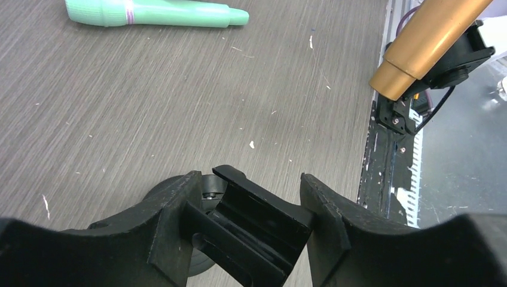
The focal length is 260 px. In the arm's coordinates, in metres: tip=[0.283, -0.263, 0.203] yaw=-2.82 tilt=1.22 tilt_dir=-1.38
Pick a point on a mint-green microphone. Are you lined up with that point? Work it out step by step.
Mint-green microphone: pixel (108, 13)
Where the gripper would land, going straight down: (199, 205)
Offset right in the picture ≈ -0.128 m
Offset up in the picture ≈ 0.213 m
Picture right, in the arm's axes = (cos(yaw), sin(yaw)) = (cos(-2.82), sin(-2.82)) = (-0.949, -0.316)
Picture up, in the arm's axes = (-sin(yaw), cos(yaw)) = (0.316, -0.949)
Move = offset right × picture right + offset up × picture up = -0.128 × (-0.949, -0.316) + 0.213 × (0.316, -0.949) = (0.189, -0.162) m
Target = tip + move = (0.283, -0.263) + (0.189, -0.162) = (0.472, -0.425) m
Length of the move = √(0.189² + (-0.162)²) = 0.249 m
Lined up (within 0.02 m)? 0.249 ≥ 0.02, so no
